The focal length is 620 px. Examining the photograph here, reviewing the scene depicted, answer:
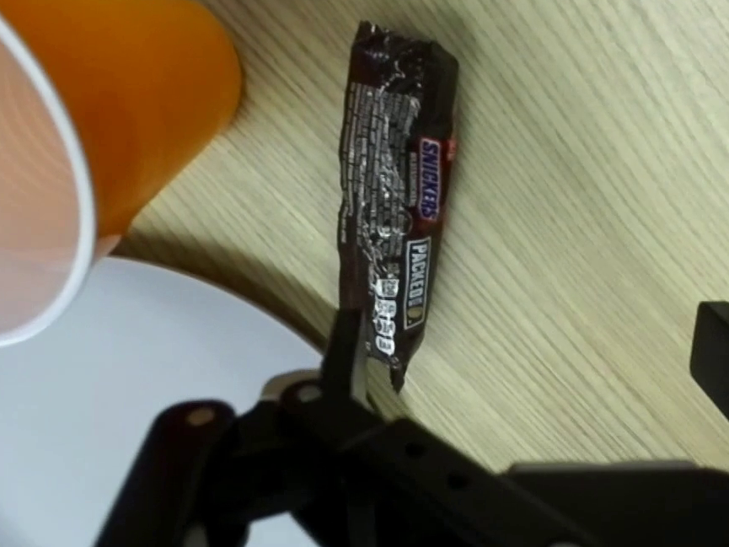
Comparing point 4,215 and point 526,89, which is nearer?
point 4,215

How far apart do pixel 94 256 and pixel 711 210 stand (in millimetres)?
200

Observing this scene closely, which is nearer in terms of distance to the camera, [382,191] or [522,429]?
[382,191]

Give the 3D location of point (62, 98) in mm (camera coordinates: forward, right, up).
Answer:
(122, -58, 34)

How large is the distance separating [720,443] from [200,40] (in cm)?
26.1

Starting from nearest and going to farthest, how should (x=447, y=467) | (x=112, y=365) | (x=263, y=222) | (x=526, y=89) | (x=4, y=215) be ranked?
(x=447, y=467)
(x=4, y=215)
(x=526, y=89)
(x=263, y=222)
(x=112, y=365)

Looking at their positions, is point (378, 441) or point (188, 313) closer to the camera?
point (378, 441)

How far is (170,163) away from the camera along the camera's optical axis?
0.589ft

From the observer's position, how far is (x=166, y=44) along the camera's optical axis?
0.584 feet

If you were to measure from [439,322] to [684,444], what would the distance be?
0.121 m

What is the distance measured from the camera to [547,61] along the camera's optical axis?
0.205 meters

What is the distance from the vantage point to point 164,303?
0.926 ft

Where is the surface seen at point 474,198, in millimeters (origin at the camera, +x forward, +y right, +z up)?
(232, 42, 29)

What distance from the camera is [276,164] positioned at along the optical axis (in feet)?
0.805

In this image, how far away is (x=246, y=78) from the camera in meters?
0.233

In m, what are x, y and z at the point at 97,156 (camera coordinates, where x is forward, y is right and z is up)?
(0.131, -0.055, 0.024)

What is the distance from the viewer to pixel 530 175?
224 mm

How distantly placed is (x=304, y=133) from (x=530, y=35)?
90 mm

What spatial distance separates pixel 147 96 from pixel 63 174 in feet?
0.227

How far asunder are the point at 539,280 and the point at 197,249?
146 mm

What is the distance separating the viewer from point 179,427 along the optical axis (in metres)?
0.106

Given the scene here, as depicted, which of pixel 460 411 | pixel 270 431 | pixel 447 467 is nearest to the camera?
pixel 447 467

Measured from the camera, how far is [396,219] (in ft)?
0.714
